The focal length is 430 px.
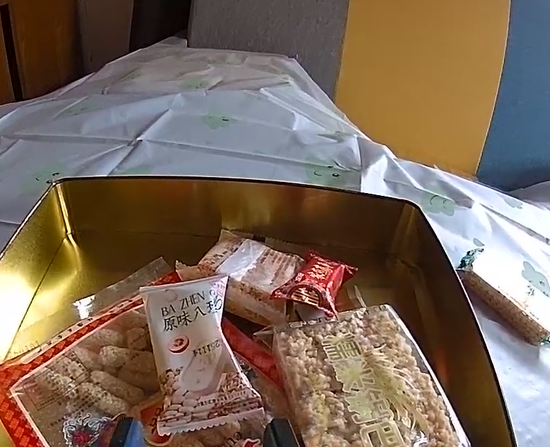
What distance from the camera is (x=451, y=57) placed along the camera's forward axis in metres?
0.884

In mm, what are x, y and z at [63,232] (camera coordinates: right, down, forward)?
(-163, 2, 304)

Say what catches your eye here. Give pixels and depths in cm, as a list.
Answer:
- gold tin [11,305]: 22.5 cm

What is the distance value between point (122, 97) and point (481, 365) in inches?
22.23

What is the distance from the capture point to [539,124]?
2.900 ft

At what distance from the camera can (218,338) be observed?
0.199m

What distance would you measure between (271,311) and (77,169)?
0.925ft

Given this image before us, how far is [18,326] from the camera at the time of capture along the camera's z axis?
0.762ft

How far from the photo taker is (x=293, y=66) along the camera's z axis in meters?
0.853

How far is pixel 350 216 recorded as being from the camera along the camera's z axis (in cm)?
31.9

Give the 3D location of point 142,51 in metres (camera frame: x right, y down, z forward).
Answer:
(-0.271, -0.393, 0.857)

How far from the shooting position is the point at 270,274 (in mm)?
261

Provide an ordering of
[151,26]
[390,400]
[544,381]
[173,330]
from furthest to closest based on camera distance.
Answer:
[151,26] → [544,381] → [173,330] → [390,400]

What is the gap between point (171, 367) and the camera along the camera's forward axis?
19.3 cm

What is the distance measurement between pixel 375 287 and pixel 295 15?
2.703 feet

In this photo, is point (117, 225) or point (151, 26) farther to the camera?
point (151, 26)

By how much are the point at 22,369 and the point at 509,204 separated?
523 millimetres

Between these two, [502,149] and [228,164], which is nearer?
[228,164]
